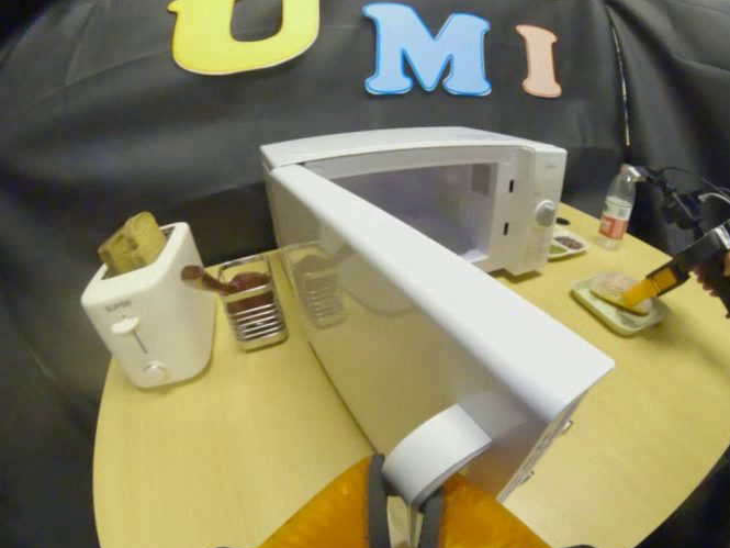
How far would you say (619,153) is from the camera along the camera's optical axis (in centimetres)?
99.8

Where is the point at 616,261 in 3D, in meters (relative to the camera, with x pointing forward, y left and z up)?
(0.645, -0.560, 0.049)

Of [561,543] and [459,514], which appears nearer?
[459,514]

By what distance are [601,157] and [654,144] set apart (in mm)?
224

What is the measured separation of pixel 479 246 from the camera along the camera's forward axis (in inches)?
22.52

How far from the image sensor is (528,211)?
49.6 centimetres

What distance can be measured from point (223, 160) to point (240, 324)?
0.370m

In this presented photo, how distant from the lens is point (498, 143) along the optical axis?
0.430m

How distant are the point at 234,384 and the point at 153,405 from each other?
125 mm

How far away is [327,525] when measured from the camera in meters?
0.078

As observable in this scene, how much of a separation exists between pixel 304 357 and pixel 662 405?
49.1 cm

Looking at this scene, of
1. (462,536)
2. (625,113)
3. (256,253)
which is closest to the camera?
(462,536)

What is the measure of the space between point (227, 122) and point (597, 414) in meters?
0.783

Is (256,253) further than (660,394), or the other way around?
(256,253)

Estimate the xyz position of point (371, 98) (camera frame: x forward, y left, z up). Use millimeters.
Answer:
(682, -3, 438)

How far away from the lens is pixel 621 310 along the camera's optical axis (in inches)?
18.37

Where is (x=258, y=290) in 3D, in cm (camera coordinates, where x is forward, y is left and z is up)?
(43.3, 13.6, -2.1)

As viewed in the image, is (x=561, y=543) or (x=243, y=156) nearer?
(x=561, y=543)

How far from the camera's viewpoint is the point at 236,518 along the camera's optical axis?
23.9 centimetres

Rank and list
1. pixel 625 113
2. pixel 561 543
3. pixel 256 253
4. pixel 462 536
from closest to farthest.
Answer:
pixel 462 536, pixel 561 543, pixel 256 253, pixel 625 113

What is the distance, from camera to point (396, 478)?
101 millimetres

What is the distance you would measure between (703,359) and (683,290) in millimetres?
265

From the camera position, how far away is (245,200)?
2.131 ft
